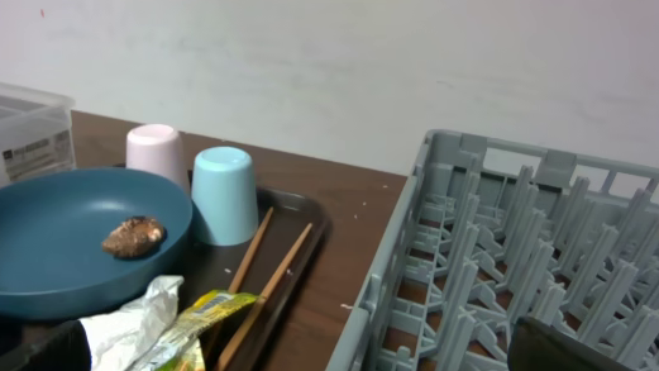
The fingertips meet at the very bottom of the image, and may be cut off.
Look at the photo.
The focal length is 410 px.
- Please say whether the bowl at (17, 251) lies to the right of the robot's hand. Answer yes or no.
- No.
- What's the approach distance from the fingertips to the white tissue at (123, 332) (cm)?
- Still 13.5 cm.
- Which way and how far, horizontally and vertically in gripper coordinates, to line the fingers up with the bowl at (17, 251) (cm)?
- The alignment correction needed for the bowl at (17, 251) in the gripper's frame is 26.5 cm to the left and 12.5 cm down.
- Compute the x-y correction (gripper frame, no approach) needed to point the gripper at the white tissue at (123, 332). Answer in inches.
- The gripper should go 4.6 in to the left and 4.5 in down.
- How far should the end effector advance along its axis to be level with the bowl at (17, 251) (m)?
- Approx. 0.252 m.
